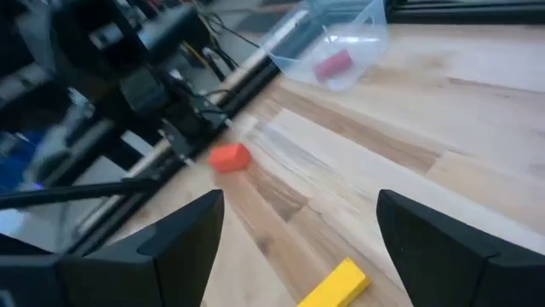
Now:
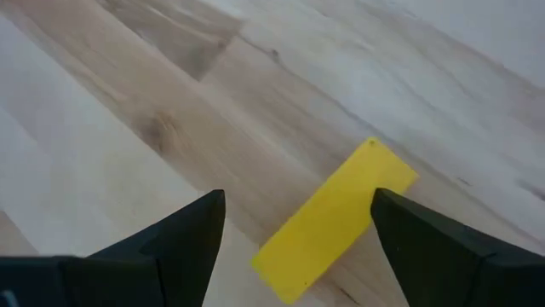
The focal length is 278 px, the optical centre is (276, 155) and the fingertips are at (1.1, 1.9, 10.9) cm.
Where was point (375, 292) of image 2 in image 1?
out of view
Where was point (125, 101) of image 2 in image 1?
[254, 229]
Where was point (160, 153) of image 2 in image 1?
[264, 254]
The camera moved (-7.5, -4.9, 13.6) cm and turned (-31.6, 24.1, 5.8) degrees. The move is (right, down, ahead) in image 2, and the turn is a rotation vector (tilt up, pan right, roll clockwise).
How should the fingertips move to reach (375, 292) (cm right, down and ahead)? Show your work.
Match in image 1: out of view, so can't triangulate
Depth ~ 10.7 cm
Right of the camera = (x - centre x) * depth / focal length = (375 - 276) * 10.7 / 278 = 3.8 cm
Down from the camera = (y - centre y) * depth / focal length = (292 - 155) * 10.7 / 278 = 5.3 cm
From the fingertips = (right, down, depth) - fingertips = (3.8, 5.3, 10.7) - (1.1, 1.9, 10.9) = (2.7, 3.4, -0.2) cm
Between the fingers? no
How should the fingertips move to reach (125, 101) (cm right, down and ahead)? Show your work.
Match in image 1: (254, 229)
Lens distortion: small
Corrected for the turn = (254, 229) rotated by (31.6, -24.1, -5.8) degrees = (121, 78)
Parallax in y = 78 - 101 = -23 px
Pixels from centre = 78 - 155 = -77 px
Depth = (focal length * move down - pixels from centre * move ahead) / parallax = (278 * (-4.9) - (-77) * 13.6) / (-23) = (-1362.2 - (-1047.2)) / (-23) = -315 / (-23) = 13.7 cm
Right of the camera = (x - centre x) * depth / focal length = (125 - 276) * 13.7 / 278 = -7.4 cm
Down from the camera = (y - centre y) * depth / focal length = (101 - 155) * 13.7 / 278 = -2.7 cm
From the fingertips = (right, down, depth) - fingertips = (-7.4, -2.7, 13.7) - (1.1, 1.9, 10.9) = (-8.5, -4.6, 2.8) cm
Between the fingers? no
